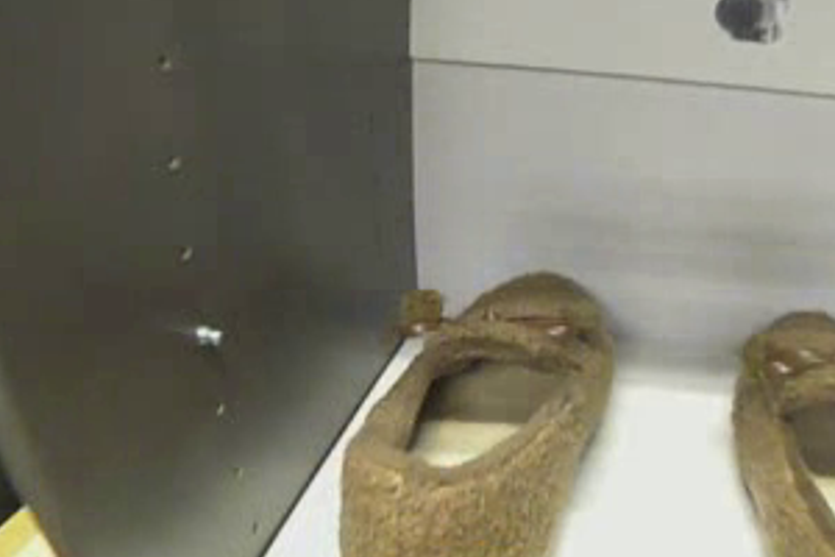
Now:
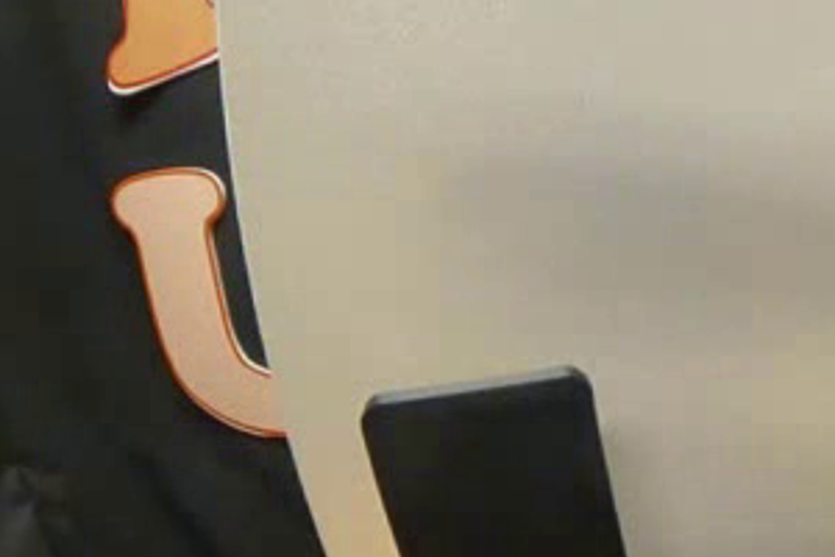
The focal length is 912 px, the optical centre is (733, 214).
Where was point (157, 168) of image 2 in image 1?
out of view
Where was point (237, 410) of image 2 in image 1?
hidden
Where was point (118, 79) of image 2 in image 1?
out of view
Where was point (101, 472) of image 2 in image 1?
out of view
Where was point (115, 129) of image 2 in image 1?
out of view
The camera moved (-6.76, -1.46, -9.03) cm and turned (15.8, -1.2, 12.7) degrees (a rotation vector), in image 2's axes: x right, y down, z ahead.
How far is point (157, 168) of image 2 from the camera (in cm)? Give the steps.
In image 1: out of view, so can't triangulate
Depth ≈ 70.8 cm
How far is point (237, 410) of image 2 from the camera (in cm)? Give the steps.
In image 1: hidden, so can't triangulate
Depth ≈ 71.6 cm
